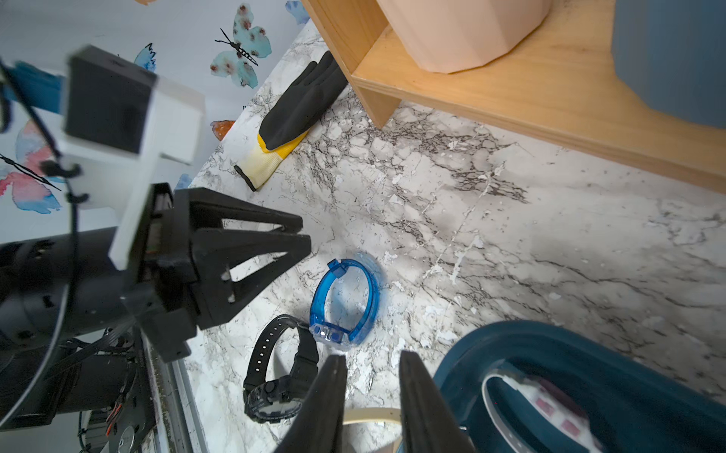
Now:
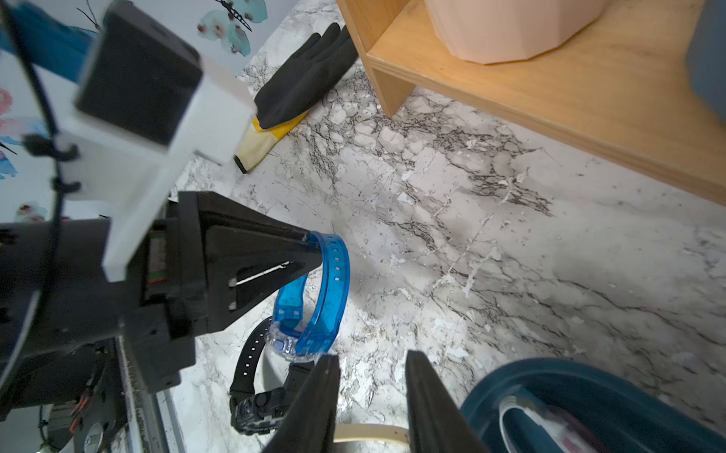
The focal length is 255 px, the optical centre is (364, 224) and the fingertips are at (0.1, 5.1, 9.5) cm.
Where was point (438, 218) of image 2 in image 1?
[425, 214]
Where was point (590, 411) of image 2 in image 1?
[564, 374]
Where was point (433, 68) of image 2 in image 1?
[407, 81]
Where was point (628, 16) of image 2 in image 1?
[567, 19]
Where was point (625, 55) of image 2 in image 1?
[565, 53]
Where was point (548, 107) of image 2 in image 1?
[503, 104]
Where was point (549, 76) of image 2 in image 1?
[504, 78]
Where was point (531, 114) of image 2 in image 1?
[487, 112]
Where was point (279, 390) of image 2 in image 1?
[285, 378]
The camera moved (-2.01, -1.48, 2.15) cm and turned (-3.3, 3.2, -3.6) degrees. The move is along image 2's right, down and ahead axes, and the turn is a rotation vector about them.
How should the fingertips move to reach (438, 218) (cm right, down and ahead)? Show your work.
In image 1: (425, 214)
Lens distortion: small
With the camera's turn undone = (425, 214) rotated by (3.3, -3.2, 3.6) degrees = (411, 203)
Shift in x = 411 - 438 = -27 px
Pixels from centre = 411 - 364 = 47 px
Depth = (focal length × move right - pixels from centre × move ahead) / shift = (255 × (-2.01) - 47 × 2.15) / (-27) = (-512.55 - 101.05) / (-27) = -613.6 / (-27) = 22.7 cm
Right of the camera = (x - centre x) × depth / focal length = (438 - 364) × 22.7 / 255 = 6.6 cm
Down from the camera = (y - centre y) × depth / focal length = (218 - 224) × 22.7 / 255 = -0.5 cm
From the fingertips = (right, down, depth) - fingertips = (6.6, -0.5, 22.7) - (0.1, 5.1, 9.5) = (6.5, -5.6, 13.2) cm
Between the fingers? no
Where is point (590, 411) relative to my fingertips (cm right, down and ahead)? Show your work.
In image 1: (564, 374)
Lens distortion: small
With the camera's turn undone = (564, 374) rotated by (3.3, -3.2, 3.6) degrees = (528, 360)
Shift in x = 528 - 590 = -62 px
Pixels from centre = 528 - 364 = 164 px
Depth = (focal length × move right - pixels from centre × move ahead) / shift = (255 × (-2.01) - 164 × 2.15) / (-62) = (-512.55 - 352.6) / (-62) = -865.15 / (-62) = 14.0 cm
Right of the camera ≈ 12.5 cm
Down from the camera ≈ 9.6 cm
From the fingertips = (right, down, depth) - fingertips = (12.5, 9.6, 14.0) - (0.1, 5.1, 9.5) = (12.4, 4.5, 4.5) cm
Between the fingers? no
